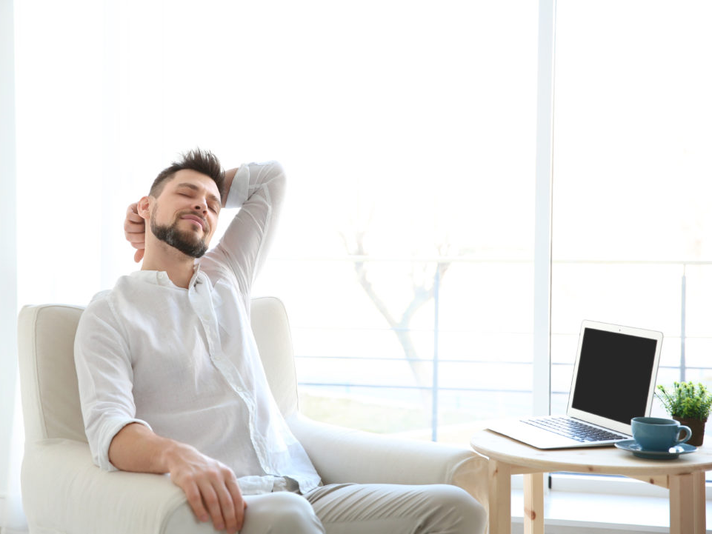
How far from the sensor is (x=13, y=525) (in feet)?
7.44

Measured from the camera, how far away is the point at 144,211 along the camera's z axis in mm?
1773

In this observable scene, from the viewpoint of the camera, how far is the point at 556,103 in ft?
8.48

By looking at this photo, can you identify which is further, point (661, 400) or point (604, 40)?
point (604, 40)

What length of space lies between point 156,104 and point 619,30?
1762 millimetres

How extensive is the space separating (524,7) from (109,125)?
80.7 inches

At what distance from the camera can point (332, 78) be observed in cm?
327

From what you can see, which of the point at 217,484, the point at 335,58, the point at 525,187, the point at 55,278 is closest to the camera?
the point at 217,484

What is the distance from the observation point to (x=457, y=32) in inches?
140

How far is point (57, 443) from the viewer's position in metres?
1.52

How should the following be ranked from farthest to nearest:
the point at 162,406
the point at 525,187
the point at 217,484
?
the point at 525,187 > the point at 162,406 > the point at 217,484

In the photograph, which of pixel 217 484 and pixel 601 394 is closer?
pixel 217 484

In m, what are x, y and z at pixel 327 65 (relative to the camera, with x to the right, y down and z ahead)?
(-0.13, -0.93, 3.26)

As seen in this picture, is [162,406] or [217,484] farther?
[162,406]

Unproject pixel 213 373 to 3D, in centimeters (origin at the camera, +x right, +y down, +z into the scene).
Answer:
(-33, 24, 160)

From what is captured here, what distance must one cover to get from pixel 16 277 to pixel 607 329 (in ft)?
6.18

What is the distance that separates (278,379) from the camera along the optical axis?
6.42 feet

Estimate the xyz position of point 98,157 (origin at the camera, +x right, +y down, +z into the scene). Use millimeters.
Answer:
(-966, -411, 2634)

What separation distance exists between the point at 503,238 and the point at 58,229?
260 cm

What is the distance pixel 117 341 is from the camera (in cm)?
149

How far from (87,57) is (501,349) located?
8.59 ft

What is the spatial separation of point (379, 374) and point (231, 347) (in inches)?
103

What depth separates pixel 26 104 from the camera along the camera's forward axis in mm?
2395
